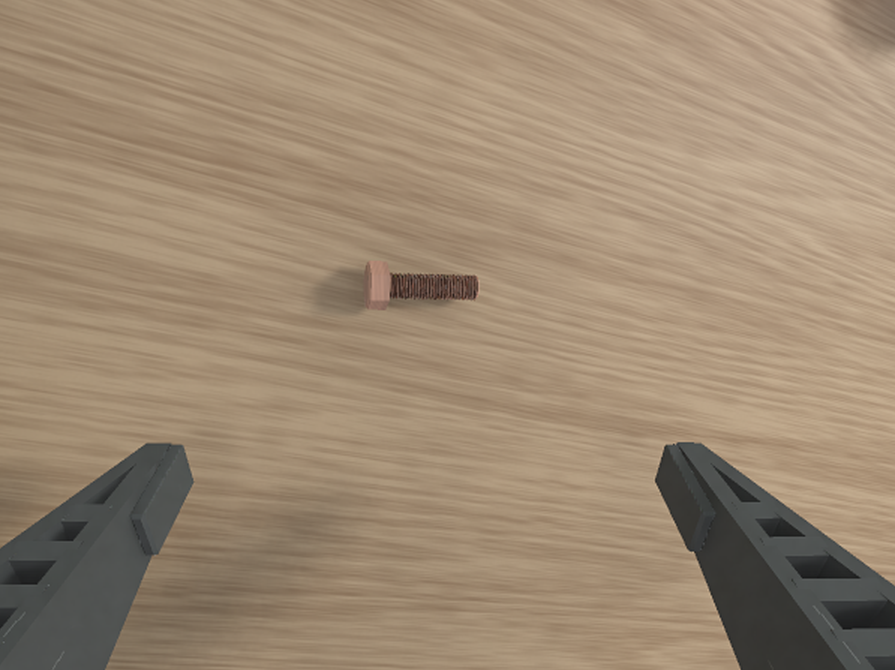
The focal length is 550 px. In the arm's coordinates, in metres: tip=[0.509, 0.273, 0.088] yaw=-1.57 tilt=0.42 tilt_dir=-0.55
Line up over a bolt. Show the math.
Bolt: pixel (414, 287)
Where the gripper would land: (394, 404)
Error right in the picture ≈ 0.004 m
Error up in the picture ≈ 0.029 m
Picture right, in the arm's axes = (cos(yaw), sin(yaw)) = (cos(-1.57), sin(-1.57)) = (0.001, -1.000)
Picture up, in the arm's axes = (-sin(yaw), cos(yaw)) = (1.000, 0.001)
Move = error right · picture right + error up · picture up = 0.004 · (0.001, -1.000) + 0.029 · (1.000, 0.001) = (0.029, -0.004) m
Target = tip + move = (0.509, 0.273) + (0.029, -0.004) = (0.538, 0.269) m
Distance to move = √(0.029² + (-0.004)²) = 0.029 m
Already lined up (within 0.02 m)? 0.029 ≥ 0.02, so no
